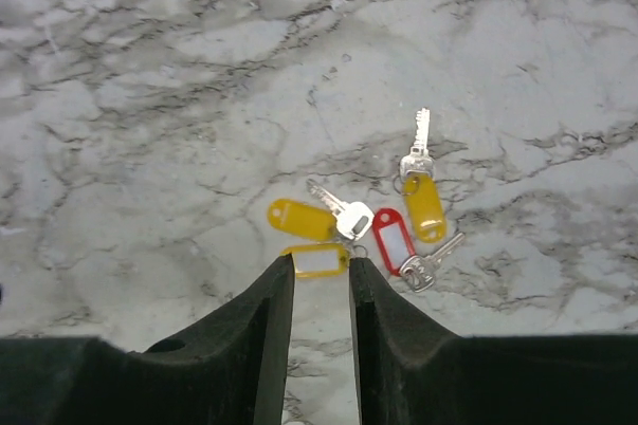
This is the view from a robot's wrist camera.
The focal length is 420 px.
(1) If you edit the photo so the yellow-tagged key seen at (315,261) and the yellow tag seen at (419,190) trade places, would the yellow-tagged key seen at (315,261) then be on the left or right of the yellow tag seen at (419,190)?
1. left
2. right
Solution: 2
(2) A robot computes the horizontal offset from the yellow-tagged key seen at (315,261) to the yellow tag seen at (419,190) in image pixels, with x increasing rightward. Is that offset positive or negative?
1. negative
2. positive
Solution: 2
